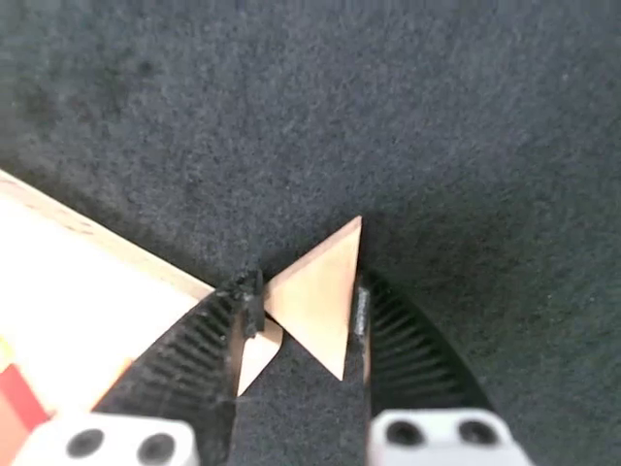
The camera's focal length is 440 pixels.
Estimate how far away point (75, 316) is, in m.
0.13
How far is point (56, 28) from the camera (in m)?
0.10
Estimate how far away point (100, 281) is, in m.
0.12
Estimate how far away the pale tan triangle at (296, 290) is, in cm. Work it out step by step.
Actual size ~ 2.4 cm
Endpoints: (266, 287), (351, 298)
Size in the image = sqrt((351 - 266)**2 + (298 - 287)**2) = 86 px
Distance = focal length * actual size / size in the image = 440 * 2.4 / 86 = 12.3 cm
